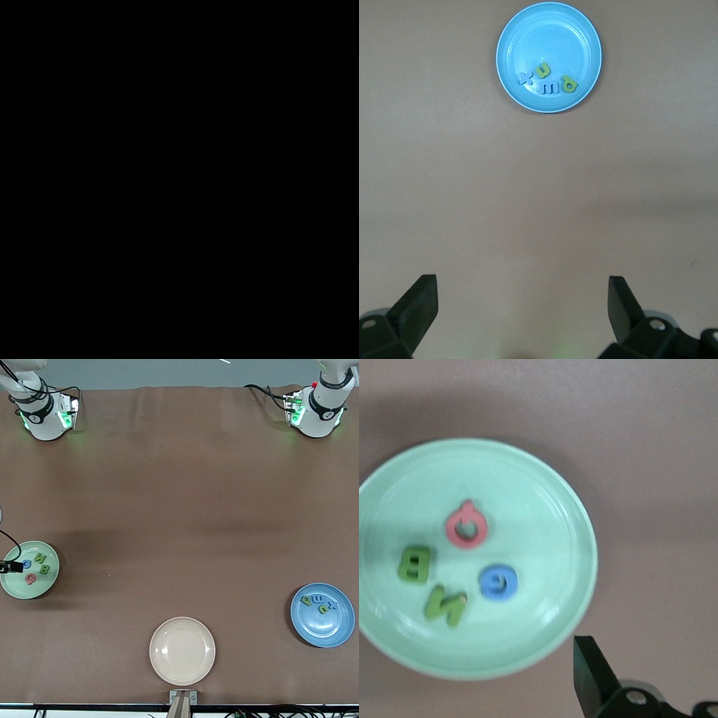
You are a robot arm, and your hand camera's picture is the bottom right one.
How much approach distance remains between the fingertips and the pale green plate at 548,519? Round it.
13 cm

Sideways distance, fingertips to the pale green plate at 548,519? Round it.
Right by 6 cm

